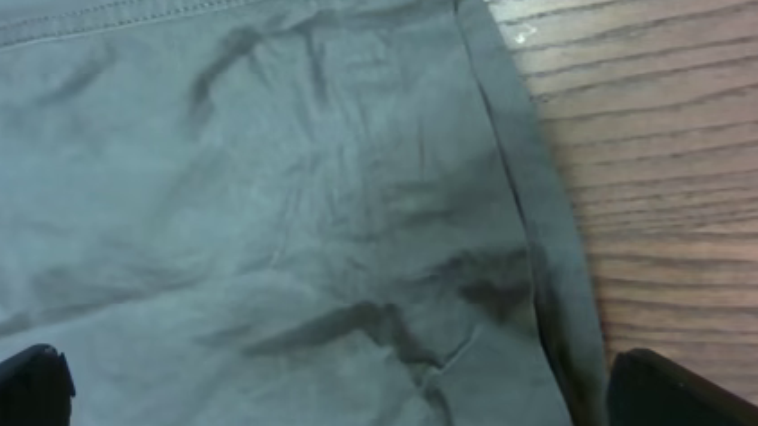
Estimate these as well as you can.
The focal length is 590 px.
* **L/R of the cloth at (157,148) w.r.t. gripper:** Left
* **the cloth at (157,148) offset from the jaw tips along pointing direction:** 0.167m
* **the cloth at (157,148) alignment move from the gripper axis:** 0.082m to the left / 0.030m down
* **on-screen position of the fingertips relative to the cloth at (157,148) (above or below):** Below
